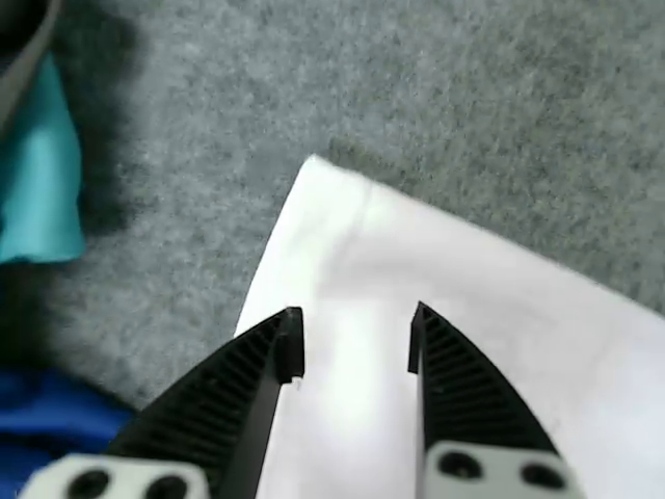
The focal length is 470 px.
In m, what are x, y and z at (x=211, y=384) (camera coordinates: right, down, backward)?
(-0.022, 0.029, -0.097)

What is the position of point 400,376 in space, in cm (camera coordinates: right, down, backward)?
(2.7, 4.5, -15.9)

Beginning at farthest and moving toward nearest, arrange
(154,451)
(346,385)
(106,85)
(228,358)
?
(346,385) > (106,85) > (228,358) > (154,451)

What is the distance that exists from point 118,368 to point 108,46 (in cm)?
9.8

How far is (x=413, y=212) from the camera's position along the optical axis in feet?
0.481

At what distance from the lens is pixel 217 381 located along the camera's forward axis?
9.8 cm

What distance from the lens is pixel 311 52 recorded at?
0.135 metres

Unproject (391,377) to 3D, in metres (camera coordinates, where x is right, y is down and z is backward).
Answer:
(0.024, 0.045, -0.159)

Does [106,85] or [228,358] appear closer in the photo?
[228,358]

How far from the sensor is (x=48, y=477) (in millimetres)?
70

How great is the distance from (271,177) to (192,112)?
2.9cm

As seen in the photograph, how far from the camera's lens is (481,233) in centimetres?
15.0

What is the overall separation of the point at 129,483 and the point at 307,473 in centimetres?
10.9

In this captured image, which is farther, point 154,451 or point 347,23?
point 347,23

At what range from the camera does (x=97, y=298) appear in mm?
147

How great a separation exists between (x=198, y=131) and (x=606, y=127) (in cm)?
12.3

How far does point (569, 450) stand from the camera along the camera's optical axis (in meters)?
0.168

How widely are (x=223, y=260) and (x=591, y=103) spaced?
0.122 meters

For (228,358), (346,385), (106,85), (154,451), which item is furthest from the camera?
(346,385)

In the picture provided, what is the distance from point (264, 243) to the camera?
14.6cm

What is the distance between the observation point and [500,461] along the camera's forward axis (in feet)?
0.242

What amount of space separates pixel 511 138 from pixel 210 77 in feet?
0.300

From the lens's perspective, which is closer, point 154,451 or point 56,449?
point 154,451
